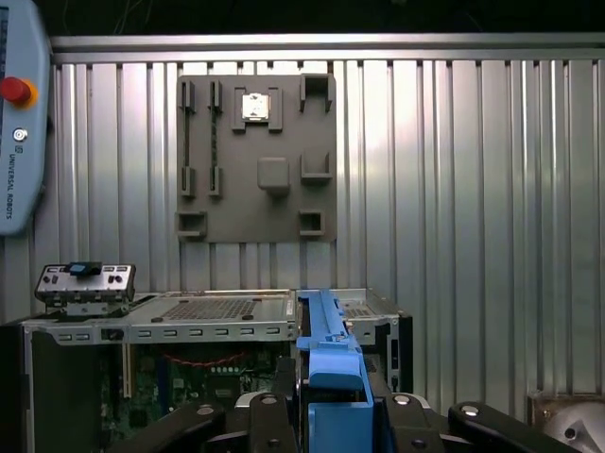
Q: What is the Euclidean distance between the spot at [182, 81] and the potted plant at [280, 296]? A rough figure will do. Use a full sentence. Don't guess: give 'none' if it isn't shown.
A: none
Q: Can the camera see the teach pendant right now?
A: Yes.
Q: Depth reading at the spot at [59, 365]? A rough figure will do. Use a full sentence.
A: In camera coordinates, the spot at [59, 365] has a depth of 37 cm.
